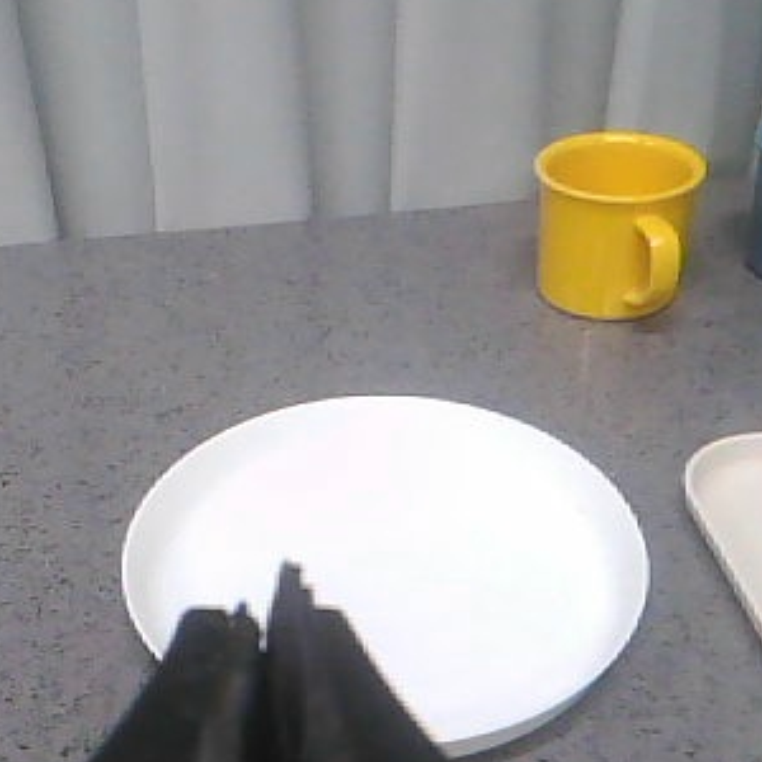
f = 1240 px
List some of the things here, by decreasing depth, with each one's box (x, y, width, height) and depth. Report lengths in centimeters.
yellow mug: [533, 132, 173, 188]; 55.9 cm
white plate: [122, 396, 526, 358]; 46.1 cm

